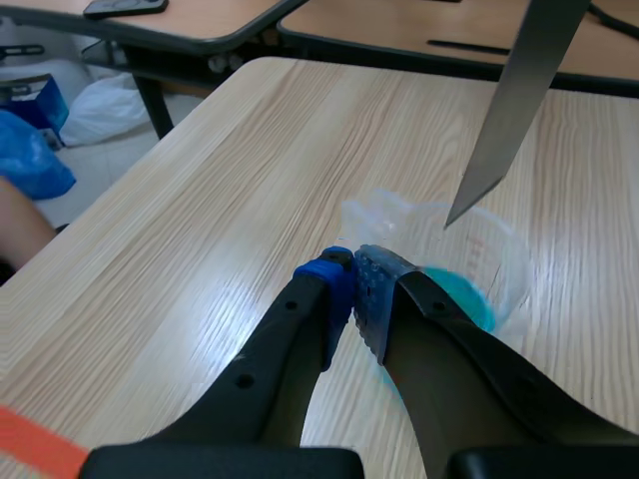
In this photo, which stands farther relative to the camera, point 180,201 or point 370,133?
point 370,133

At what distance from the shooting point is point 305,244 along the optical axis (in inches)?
13.45

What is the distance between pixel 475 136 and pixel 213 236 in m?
0.303

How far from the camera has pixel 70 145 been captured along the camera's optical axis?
188.0 cm

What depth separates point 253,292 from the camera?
312 millimetres

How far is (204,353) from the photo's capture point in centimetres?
28.1

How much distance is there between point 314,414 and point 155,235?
0.222 metres

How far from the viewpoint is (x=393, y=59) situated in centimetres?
60.5

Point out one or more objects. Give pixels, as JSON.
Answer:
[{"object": "blue beaker", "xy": [460, 290]}, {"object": "strip", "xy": [518, 99]}]

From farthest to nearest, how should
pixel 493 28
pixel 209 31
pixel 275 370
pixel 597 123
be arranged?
1. pixel 209 31
2. pixel 493 28
3. pixel 597 123
4. pixel 275 370

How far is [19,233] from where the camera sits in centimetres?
48.7

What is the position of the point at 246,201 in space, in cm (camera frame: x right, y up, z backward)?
(-7.5, 4.5, -38.4)

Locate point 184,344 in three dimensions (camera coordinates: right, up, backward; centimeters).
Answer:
(-10.1, -7.2, -28.6)

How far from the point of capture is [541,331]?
27.6cm

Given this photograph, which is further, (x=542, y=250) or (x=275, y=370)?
(x=542, y=250)

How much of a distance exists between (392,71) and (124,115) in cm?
172.4

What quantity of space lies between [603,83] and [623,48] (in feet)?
0.352

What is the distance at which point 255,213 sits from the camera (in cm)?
37.3
